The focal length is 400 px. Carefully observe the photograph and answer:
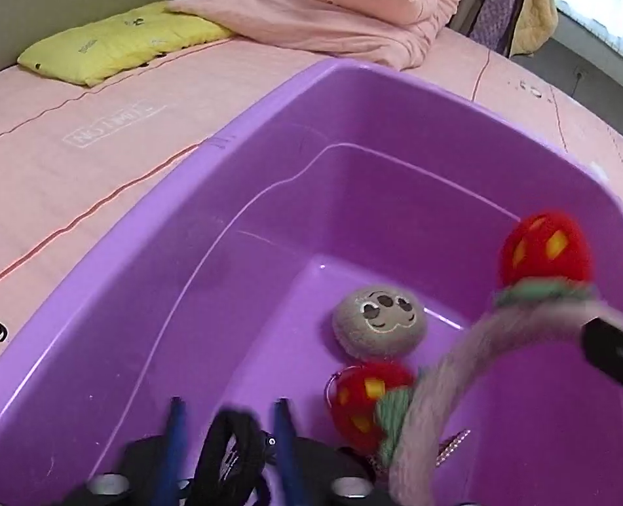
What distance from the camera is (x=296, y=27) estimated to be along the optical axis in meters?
0.765

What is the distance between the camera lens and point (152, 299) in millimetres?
134

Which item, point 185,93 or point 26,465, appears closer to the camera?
point 26,465

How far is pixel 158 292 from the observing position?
13.7 cm

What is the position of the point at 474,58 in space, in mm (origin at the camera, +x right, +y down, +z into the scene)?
(550, -633, 1120)

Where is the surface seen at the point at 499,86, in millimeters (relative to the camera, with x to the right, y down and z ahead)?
(549, -480, 985)

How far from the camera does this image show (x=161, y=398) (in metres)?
0.164

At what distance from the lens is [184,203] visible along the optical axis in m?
0.136

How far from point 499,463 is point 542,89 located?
1322mm

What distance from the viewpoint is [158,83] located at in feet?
1.961

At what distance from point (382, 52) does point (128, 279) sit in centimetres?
80.9

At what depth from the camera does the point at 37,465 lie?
83mm

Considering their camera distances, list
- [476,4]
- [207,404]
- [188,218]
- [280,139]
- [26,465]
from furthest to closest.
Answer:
[476,4], [207,404], [280,139], [188,218], [26,465]

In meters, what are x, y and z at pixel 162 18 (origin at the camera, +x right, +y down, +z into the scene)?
(-0.293, -0.535, 0.739)

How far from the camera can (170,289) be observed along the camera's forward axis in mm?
145

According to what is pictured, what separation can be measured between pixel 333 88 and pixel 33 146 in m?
0.411

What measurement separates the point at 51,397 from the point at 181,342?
3.20 inches

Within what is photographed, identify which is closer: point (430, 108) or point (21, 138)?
point (430, 108)

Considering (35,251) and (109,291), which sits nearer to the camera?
(109,291)

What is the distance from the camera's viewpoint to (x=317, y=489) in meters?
0.075

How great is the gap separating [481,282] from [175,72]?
0.593m

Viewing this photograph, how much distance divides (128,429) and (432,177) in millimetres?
274

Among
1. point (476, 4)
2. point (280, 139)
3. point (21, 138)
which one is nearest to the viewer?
point (280, 139)
